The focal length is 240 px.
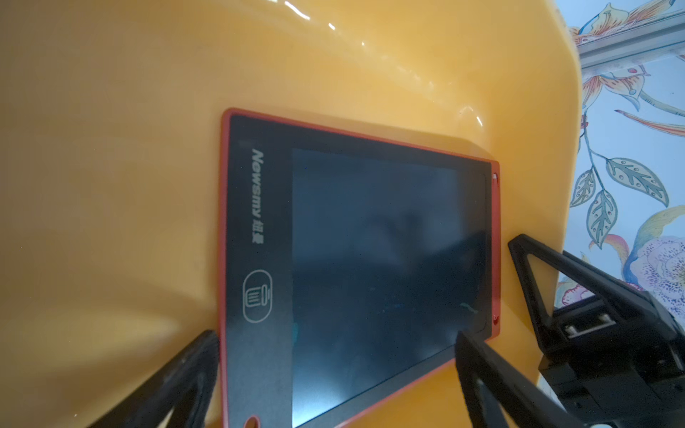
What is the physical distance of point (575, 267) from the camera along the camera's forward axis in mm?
168

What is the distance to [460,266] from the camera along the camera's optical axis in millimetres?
180

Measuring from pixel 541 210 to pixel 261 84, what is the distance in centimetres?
21.9

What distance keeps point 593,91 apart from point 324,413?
606mm

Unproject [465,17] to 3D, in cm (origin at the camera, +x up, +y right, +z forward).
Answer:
(9.8, 6.9, 13.2)

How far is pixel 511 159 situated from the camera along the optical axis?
201 millimetres

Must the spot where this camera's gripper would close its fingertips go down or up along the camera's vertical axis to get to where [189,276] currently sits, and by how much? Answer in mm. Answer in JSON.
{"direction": "up", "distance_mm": 26}

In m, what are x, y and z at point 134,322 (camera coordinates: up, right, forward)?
(-0.038, -0.073, 0.086)

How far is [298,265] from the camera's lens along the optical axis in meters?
0.111

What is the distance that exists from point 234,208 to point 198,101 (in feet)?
0.137

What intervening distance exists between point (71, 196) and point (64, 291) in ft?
0.093

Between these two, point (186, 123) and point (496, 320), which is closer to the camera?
point (186, 123)

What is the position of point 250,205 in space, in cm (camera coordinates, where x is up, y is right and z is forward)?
(0.1, -3.7, 10.1)

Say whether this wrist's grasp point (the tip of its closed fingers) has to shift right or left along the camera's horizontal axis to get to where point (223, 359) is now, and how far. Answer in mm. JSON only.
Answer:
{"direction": "left", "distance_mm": 45}

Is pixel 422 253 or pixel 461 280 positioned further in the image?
pixel 461 280

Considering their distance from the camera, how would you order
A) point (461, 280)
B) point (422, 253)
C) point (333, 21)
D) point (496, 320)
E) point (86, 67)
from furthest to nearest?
point (496, 320) > point (461, 280) > point (422, 253) > point (333, 21) > point (86, 67)

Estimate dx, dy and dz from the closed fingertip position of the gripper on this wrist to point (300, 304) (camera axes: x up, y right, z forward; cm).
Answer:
(0.9, -1.8, 1.6)

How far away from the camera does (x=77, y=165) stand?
0.252 feet

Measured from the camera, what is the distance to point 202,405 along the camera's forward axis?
0.085m

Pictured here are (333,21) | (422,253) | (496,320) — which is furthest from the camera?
(496,320)

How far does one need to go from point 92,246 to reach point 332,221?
0.089 metres

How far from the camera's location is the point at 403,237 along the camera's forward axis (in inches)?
5.85

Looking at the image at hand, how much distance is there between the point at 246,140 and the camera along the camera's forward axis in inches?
3.94

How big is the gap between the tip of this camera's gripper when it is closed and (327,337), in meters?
0.026

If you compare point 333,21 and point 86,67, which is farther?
point 333,21

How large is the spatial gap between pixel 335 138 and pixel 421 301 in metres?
0.111

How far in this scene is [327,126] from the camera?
0.126 m
